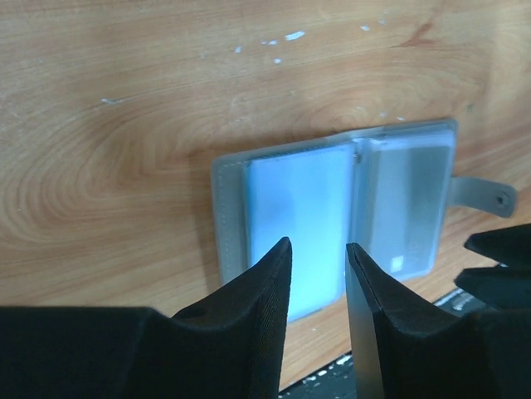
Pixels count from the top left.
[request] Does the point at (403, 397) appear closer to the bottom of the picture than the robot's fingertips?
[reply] yes
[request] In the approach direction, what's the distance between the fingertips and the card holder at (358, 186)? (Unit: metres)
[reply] about 0.051 m
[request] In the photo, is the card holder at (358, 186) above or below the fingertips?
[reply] above
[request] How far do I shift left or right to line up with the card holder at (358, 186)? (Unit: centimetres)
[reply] right by 2.1 cm
